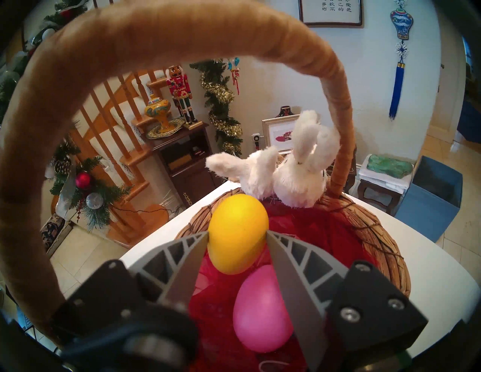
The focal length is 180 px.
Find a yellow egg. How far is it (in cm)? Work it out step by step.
Position in the image: (239, 221)
Endpoints: (228, 274), (245, 194)
Span in the image = sqrt((245 - 228)^2 + (274 - 194)^2) = 82 px
Real span: about 5.6 cm
Distance from the camera = focal length * real span / span in the image = 180 * 5.6 / 82 = 12.3 cm
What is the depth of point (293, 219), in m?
0.22
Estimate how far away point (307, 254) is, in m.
0.09
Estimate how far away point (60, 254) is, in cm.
134.6
